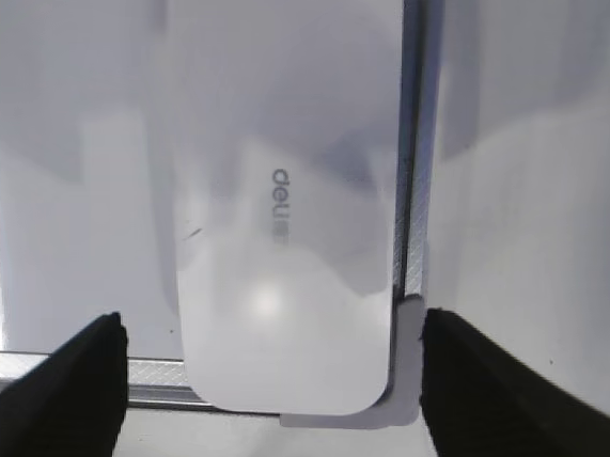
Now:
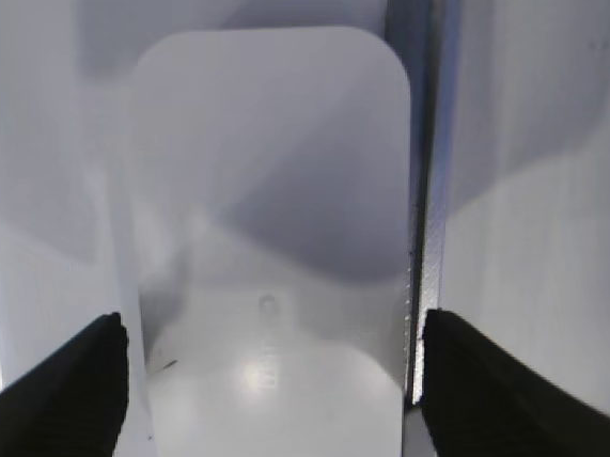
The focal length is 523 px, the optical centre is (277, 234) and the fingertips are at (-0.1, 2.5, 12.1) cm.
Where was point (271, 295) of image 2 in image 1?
[283, 169]
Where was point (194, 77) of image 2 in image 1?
out of view
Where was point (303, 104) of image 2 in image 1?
out of view
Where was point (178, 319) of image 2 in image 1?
[200, 186]
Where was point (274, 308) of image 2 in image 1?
[284, 177]
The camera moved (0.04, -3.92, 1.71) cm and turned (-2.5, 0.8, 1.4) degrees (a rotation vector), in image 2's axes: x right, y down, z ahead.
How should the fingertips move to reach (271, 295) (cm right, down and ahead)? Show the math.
Match in image 1: (283, 169)
Lens distortion: small
With the camera's turn undone = (283, 169) rotated by (2.5, -0.8, -1.4) degrees = (274, 146)
Shift in y = 146 - 295 = -149 px
Pixels from centre = 146 - 234 = -88 px
Depth = (focal length * move down - pixels from centre * move ahead) / shift = (523 * (-3.92) - (-88) * 1.71) / (-149) = (-2050.16 - (-150.48)) / (-149) = -1899.68 / (-149) = 12.7 cm
Right of the camera = (x - centre x) * depth / focal length = (271 - 277) * 12.7 / 523 = -0.1 cm
Down from the camera = (y - centre y) * depth / focal length = (295 - 234) * 12.7 / 523 = 1.5 cm
From the fingertips = (right, down, depth) - fingertips = (-0.1, 1.5, 12.7) - (-0.1, 2.5, 12.1) = (0.0, -1.0, 0.6) cm
Between the fingers? maybe
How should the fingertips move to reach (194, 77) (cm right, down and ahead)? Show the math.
Match in image 1: out of view, so can't triangulate
Estimated depth ~ 11.0 cm
Right of the camera = (x - centre x) * depth / focal length = (194 - 277) * 11.0 / 523 = -1.7 cm
Down from the camera = (y - centre y) * depth / focal length = (77 - 234) * 11.0 / 523 = -3.3 cm
From the fingertips = (right, down, depth) - fingertips = (-1.7, -3.3, 11.0) - (-0.1, 2.5, 12.1) = (-1.6, -5.8, -1.1) cm
Between the fingers? no
